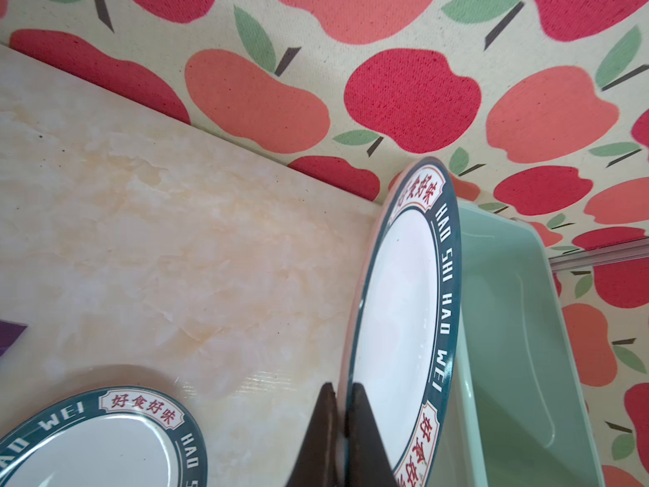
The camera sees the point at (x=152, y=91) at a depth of 37 centimeters.
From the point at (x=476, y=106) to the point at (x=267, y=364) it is 41 centimeters.
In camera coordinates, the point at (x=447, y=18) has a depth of 26 centimeters.
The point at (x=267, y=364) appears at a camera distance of 37 centimeters.
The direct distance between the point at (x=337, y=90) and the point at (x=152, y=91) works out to 24 centimeters.
